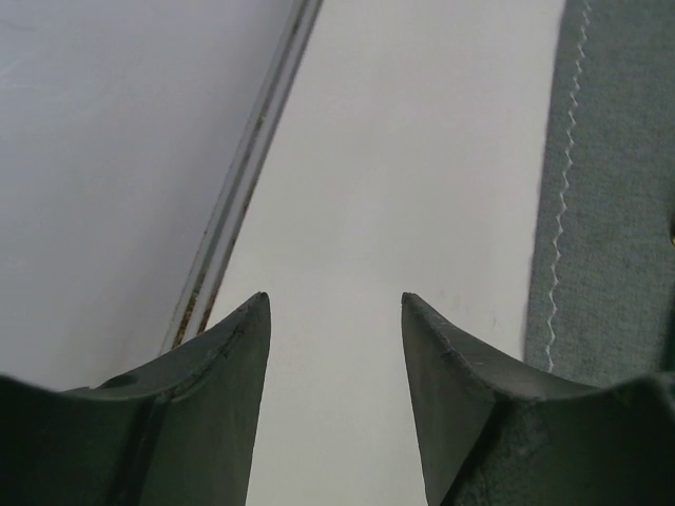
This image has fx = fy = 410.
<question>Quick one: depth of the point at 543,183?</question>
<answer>Roughly 37 centimeters</answer>
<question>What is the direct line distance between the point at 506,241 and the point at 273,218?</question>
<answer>Roughly 22 centimeters</answer>
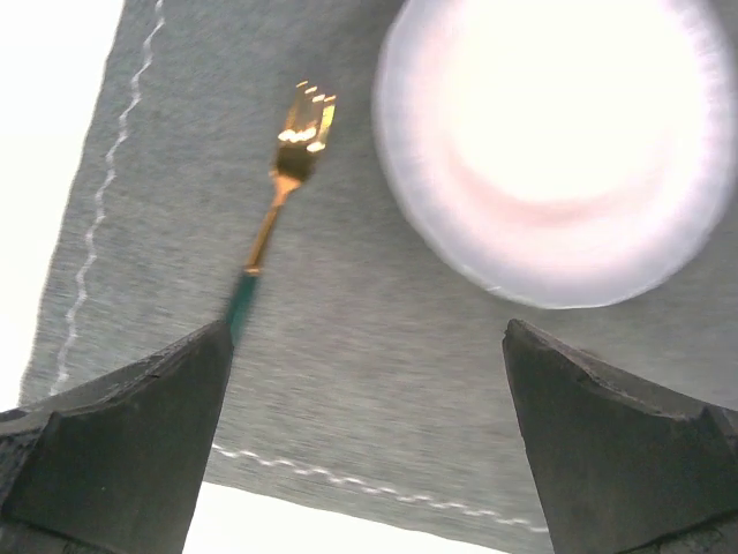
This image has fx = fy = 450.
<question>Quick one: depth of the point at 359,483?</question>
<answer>Roughly 27 centimeters</answer>
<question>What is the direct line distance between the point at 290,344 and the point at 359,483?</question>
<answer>Roughly 9 centimeters</answer>
